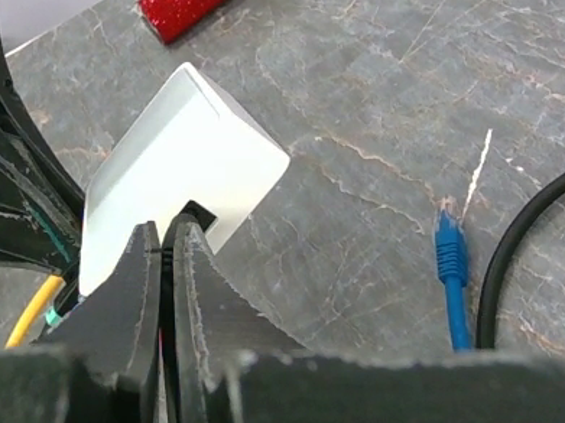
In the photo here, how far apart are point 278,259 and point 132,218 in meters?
0.14

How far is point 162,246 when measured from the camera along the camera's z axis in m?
0.13

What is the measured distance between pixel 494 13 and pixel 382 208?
0.14m

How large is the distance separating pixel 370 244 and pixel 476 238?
0.04 metres

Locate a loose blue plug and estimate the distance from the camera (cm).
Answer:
[450,250], 26.9 cm

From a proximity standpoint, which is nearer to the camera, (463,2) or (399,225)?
(399,225)

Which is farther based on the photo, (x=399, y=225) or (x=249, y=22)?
(x=249, y=22)

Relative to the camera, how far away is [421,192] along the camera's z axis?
30.6 centimetres

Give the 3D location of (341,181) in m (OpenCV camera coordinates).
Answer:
(0.029, -0.016, 0.327)

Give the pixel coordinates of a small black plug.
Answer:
(195,215)

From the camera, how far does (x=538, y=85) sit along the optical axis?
31.8 centimetres

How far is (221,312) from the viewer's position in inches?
3.59

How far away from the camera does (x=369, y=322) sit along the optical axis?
276 mm

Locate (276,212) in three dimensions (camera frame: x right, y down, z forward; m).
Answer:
(-0.004, 0.000, 0.329)

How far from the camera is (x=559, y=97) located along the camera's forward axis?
310 mm

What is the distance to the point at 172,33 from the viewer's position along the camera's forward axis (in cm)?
45.8

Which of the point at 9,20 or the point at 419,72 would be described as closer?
the point at 419,72

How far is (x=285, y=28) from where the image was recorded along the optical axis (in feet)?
1.39

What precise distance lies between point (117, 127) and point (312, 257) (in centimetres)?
19.8
